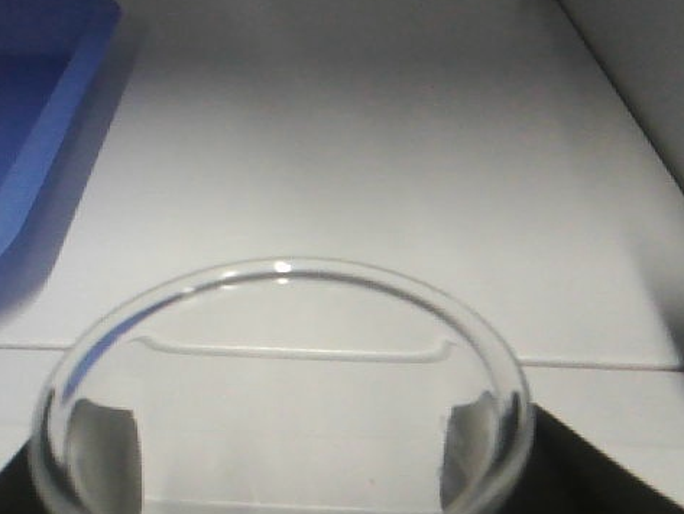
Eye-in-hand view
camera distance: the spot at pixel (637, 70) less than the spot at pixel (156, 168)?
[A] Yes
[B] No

[B]

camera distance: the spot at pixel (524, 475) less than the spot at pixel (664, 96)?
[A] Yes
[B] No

[A]

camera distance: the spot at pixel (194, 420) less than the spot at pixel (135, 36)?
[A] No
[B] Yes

[B]

